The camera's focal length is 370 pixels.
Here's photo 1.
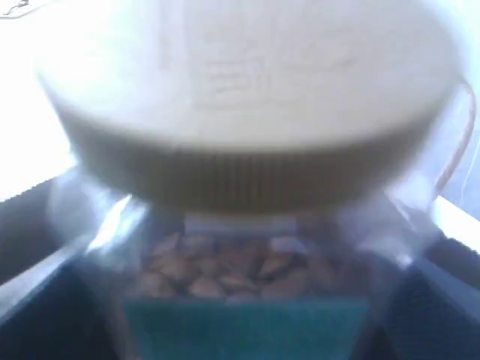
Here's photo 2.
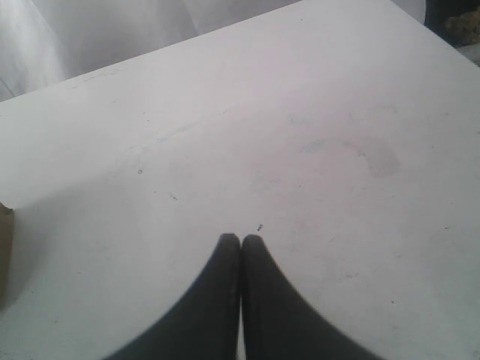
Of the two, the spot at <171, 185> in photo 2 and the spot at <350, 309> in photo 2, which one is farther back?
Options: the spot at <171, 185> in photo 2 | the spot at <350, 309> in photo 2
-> the spot at <171, 185> in photo 2
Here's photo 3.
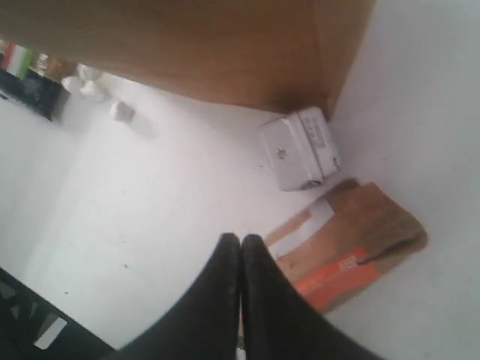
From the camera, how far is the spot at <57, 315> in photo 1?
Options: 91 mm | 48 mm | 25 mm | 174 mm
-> 91 mm
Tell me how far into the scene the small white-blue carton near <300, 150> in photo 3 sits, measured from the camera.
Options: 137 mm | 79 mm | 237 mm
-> 237 mm
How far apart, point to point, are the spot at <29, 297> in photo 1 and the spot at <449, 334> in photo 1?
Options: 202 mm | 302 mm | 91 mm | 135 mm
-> 91 mm
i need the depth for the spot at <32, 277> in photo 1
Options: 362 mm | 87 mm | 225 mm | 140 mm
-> 87 mm
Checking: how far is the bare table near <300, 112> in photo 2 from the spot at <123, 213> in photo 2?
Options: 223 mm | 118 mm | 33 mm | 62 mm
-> 223 mm
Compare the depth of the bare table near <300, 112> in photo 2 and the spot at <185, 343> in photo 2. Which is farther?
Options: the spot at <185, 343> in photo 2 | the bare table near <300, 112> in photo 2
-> the bare table near <300, 112> in photo 2
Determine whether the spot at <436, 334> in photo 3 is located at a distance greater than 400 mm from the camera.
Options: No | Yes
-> No
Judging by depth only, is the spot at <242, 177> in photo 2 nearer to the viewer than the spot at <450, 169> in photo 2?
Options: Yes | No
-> No
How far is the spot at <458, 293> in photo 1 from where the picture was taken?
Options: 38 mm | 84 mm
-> 84 mm
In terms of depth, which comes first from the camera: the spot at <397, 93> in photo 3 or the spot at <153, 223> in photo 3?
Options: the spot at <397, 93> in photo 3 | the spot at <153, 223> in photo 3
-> the spot at <397, 93> in photo 3
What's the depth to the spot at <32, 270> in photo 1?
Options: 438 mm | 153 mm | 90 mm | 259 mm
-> 90 mm
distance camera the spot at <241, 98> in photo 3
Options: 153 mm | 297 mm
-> 297 mm
